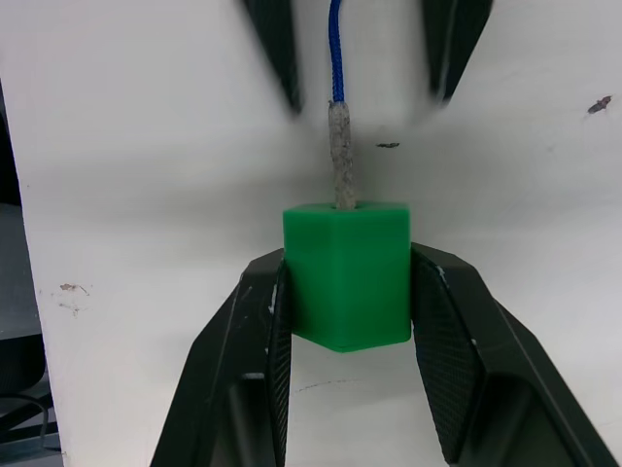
Looking at point (110, 398) and the green block @ (347, 272), what sits nearer the lens is the green block @ (347, 272).
Point (269, 50) is at a depth of 3.4 inches.
Measured in 3D, the distance from point (583, 139) to point (269, 50) is 3.6 inches.
Point (117, 318) lies at roughly 4.5 inches from the camera.
From the lens, point (360, 246) is about 3.1 inches away.
The range from the camera to point (606, 90) is 4.3 inches.
